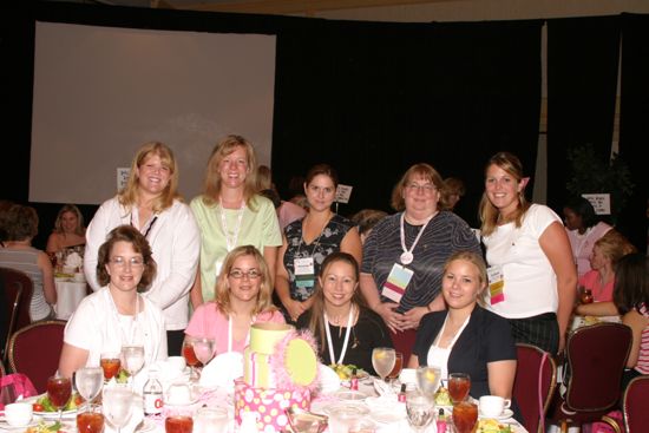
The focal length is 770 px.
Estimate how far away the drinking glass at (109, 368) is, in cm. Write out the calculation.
Edge pixels: (108, 352), (108, 381)
True size ≈ 10.3 cm
Apparent size = 381 - 352 = 29 px
Depth = focal length * true size / apparent size = 770 * 10.3 / 29 = 273.5 cm
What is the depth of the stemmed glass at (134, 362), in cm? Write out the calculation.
Edge pixels: (130, 345), (130, 384)
True size ≈ 13.6 cm
Apparent size = 384 - 345 = 39 px
Depth = focal length * true size / apparent size = 770 * 13.6 / 39 = 268.5 cm
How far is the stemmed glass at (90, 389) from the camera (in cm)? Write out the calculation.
Edge pixels: (88, 367), (89, 406)
True size ≈ 12.2 cm
Apparent size = sqrt((89 - 88)^2 + (406 - 367)^2) = 39 px
Depth = focal length * true size / apparent size = 770 * 12.2 / 39 = 240.9 cm
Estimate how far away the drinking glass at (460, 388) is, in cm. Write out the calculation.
Edge pixels: (457, 372), (457, 403)
True size ≈ 10.5 cm
Apparent size = 403 - 372 = 31 px
Depth = focal length * true size / apparent size = 770 * 10.5 / 31 = 260.8 cm
